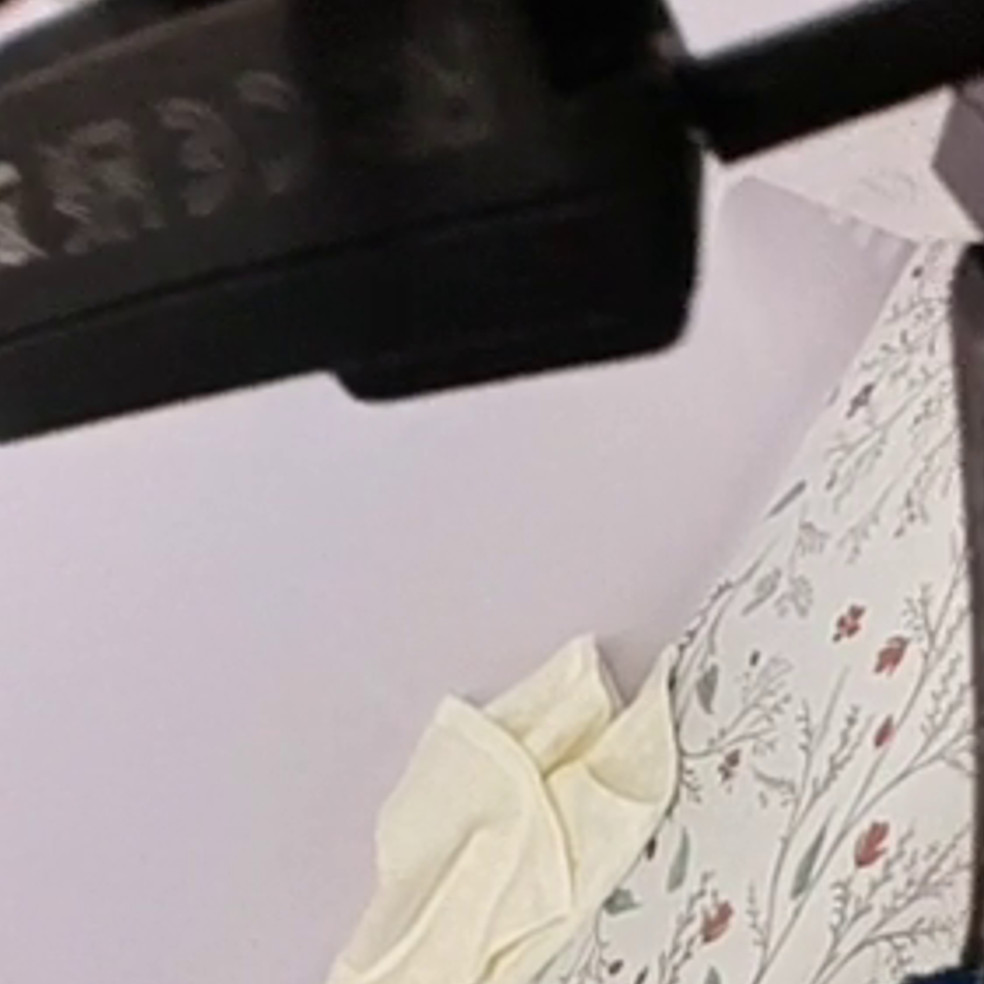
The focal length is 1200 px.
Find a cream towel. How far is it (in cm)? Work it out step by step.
Location: (530, 800)
Endpoints: (382, 813), (573, 930)
Size in the image = sqrt((573 - 382)^2 + (930 - 813)^2) = 224 px
Real size: about 9.8 cm
Distance = focal length * real size / size in the image = 1200 * 9.8 / 224 = 52.5 cm
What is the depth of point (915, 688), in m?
0.363
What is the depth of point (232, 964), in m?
0.549
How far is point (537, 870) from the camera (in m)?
0.499
